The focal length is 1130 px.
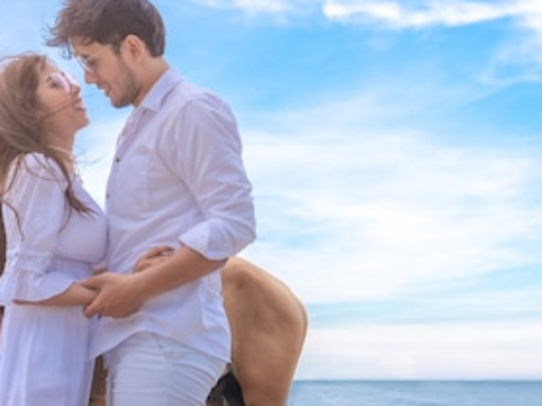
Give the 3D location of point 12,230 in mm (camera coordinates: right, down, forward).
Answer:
(-584, 61, 2534)

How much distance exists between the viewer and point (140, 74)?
253 centimetres

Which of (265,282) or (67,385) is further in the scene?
(265,282)

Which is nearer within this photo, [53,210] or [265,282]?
[53,210]

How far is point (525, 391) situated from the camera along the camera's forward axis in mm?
50470

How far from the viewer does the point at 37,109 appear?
2.65 metres

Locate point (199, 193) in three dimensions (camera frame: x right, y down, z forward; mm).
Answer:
(-155, -21, 2420)

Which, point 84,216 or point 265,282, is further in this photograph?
point 265,282

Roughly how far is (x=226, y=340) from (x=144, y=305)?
23 cm

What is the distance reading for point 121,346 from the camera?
2445 mm

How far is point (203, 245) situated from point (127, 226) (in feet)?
0.80

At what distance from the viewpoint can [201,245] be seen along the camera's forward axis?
2350 millimetres

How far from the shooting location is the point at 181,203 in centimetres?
248

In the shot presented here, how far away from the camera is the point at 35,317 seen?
252cm

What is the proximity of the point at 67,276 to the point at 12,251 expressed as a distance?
0.46ft

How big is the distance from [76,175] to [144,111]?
244 millimetres

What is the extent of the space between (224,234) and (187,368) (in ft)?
0.98

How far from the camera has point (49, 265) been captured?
2483 mm

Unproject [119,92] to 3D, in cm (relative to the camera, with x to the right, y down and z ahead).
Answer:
(-34, -25, 253)

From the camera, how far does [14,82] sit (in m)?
2.66

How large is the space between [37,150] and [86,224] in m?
0.21
